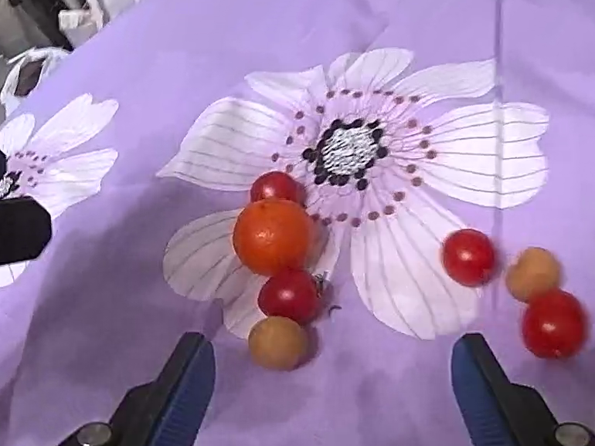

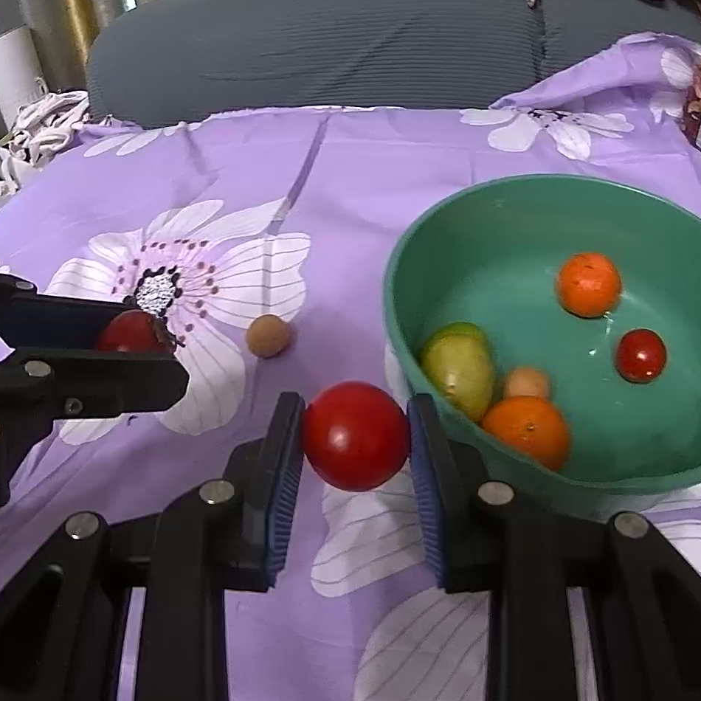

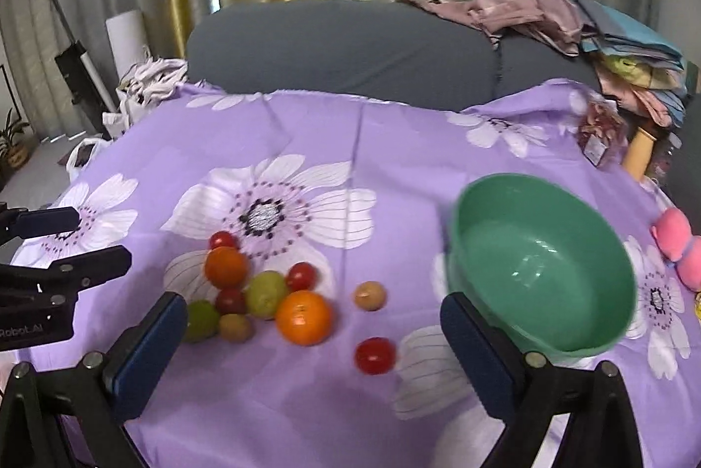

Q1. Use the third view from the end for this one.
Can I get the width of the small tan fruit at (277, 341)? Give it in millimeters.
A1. About 29mm across.

